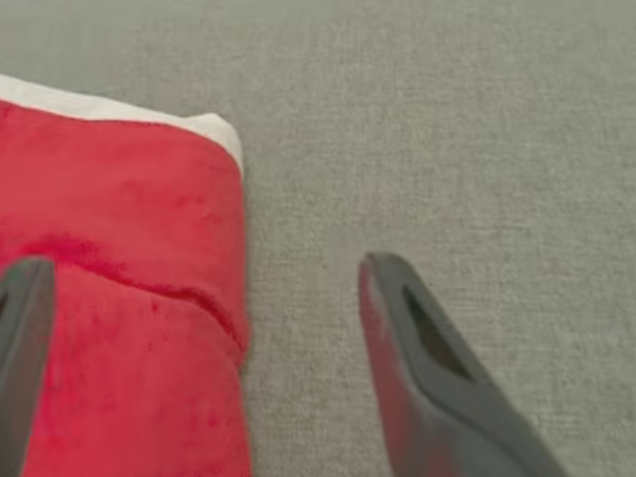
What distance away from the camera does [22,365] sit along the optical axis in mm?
89

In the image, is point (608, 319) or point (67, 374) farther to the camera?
point (608, 319)

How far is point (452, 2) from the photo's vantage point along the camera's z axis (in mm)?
359

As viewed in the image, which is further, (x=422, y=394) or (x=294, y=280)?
(x=294, y=280)

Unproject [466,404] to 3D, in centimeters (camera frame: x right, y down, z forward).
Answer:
(1.6, 1.8, 8.5)

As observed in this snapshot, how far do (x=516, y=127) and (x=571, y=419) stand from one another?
11.7 cm

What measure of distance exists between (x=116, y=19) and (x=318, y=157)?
151 millimetres

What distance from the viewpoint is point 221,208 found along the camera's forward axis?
229mm

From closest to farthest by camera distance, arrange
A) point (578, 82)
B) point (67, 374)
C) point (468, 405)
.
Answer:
point (468, 405) → point (67, 374) → point (578, 82)

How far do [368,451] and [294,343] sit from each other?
0.04 meters

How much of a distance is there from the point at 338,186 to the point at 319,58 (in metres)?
0.08

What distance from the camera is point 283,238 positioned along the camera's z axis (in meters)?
0.25

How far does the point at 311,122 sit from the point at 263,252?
6.7cm

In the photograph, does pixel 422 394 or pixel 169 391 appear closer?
pixel 422 394

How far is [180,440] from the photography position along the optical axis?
0.18 m

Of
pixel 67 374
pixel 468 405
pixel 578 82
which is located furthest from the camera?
pixel 578 82

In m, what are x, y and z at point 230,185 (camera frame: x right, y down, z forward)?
(-0.028, -0.017, 0.241)

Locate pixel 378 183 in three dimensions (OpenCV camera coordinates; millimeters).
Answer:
(21, -19, 270)

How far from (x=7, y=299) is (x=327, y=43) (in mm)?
261

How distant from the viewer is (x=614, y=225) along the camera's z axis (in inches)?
10.04

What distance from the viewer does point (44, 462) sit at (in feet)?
0.56

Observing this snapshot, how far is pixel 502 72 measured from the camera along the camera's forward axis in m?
0.31

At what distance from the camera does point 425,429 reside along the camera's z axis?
0.08m
